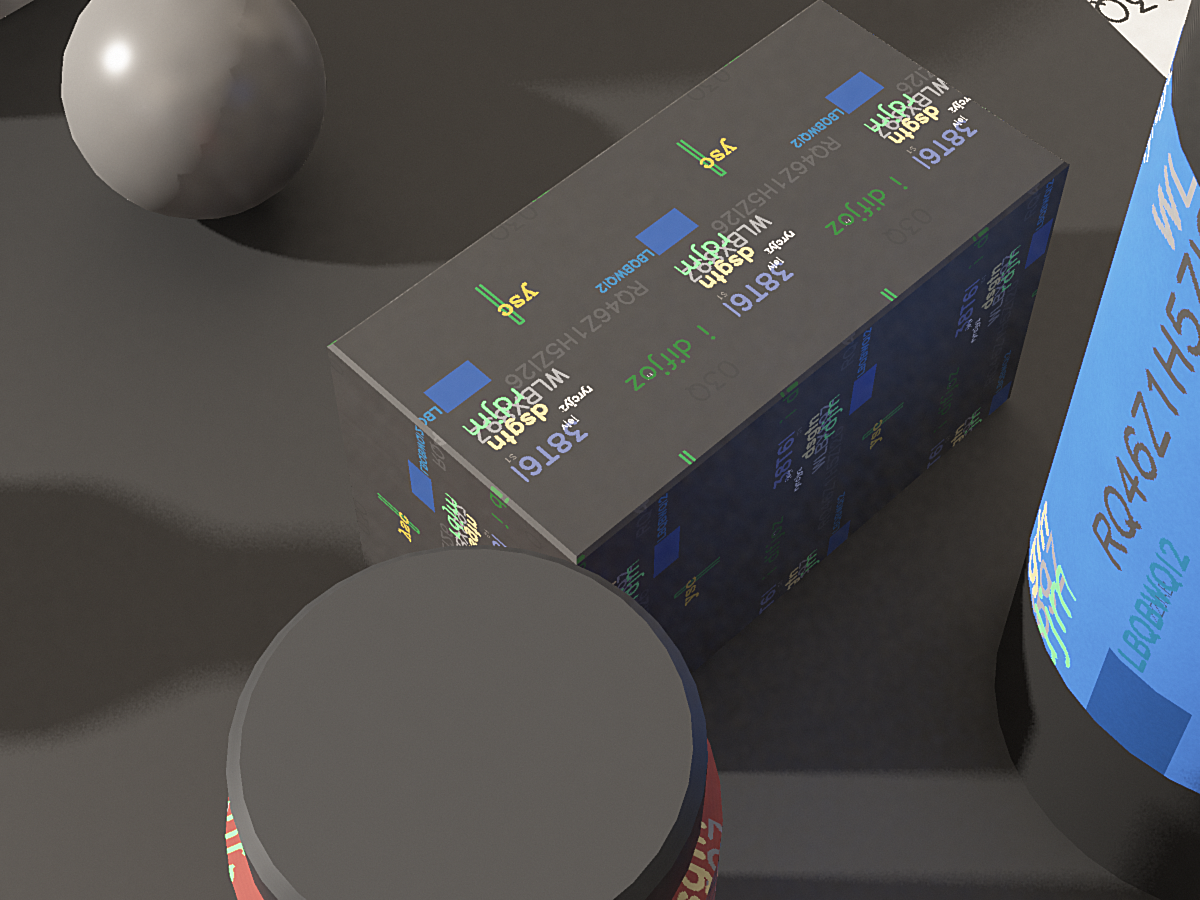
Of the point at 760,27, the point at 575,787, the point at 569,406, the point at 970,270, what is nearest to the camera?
the point at 575,787

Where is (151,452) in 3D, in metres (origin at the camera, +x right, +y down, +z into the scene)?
(-0.093, 0.001, 0.433)

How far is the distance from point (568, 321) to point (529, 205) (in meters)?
0.03

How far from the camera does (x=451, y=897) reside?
0.25 m

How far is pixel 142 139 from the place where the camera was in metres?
0.43

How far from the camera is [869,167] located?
38.2 cm

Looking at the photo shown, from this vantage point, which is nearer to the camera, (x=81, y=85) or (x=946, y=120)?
(x=946, y=120)

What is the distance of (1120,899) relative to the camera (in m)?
0.38

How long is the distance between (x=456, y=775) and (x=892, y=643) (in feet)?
0.53

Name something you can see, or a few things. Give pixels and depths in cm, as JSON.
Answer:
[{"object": "ball", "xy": [194, 100], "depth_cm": 42.9}]

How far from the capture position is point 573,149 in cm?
48.4

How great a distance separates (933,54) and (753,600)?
0.17 metres

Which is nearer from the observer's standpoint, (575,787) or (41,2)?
(575,787)

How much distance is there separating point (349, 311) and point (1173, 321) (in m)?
0.22

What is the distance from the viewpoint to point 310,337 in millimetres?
451

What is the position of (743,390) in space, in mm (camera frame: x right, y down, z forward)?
(24, -10, 352)

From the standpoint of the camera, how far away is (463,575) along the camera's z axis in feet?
0.92

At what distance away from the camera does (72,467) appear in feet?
1.42
